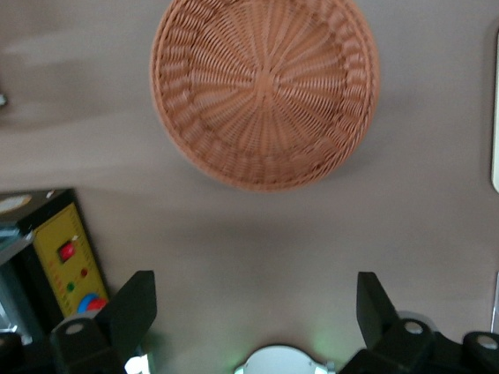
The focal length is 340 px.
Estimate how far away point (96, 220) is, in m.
0.59
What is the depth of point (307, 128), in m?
0.50
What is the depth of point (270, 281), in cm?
61.4
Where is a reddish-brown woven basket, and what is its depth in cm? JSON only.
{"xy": [265, 78], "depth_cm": 47.3}
